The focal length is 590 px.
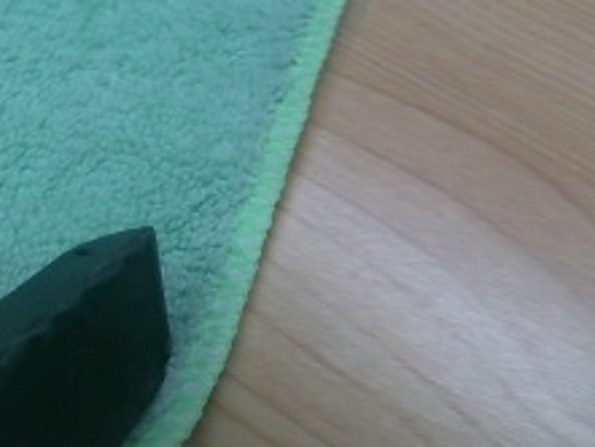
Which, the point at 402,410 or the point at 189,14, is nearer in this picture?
the point at 402,410

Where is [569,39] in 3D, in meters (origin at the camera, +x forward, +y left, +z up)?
(0.116, -0.057, 0.039)

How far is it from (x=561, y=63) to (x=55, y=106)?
0.337 feet

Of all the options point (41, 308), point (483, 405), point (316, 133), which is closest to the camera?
point (41, 308)

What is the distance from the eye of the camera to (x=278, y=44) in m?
0.124

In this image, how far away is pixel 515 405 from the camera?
91 millimetres

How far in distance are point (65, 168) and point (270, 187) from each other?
0.116 feet

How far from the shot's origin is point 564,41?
11.6 cm

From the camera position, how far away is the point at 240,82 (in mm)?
122

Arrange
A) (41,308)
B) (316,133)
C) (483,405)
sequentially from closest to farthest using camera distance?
(41,308), (483,405), (316,133)

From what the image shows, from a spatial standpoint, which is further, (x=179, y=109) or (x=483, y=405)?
(x=179, y=109)

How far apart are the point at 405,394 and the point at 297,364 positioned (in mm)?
18

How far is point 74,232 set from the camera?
0.101 m

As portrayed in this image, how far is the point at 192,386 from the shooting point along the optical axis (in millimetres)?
100

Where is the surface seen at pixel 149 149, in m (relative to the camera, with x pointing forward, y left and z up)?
(0.118, 0.028, 0.014)

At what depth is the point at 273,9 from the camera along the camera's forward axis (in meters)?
0.128

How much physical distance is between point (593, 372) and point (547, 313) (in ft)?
0.040

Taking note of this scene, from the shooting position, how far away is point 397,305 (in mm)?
100

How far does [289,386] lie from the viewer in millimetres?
98

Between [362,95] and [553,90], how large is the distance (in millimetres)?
39

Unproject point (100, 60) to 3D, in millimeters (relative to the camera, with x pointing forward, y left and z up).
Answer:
(128, 39, 34)

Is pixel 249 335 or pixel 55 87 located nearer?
pixel 249 335

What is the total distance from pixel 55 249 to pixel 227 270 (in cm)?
2.7
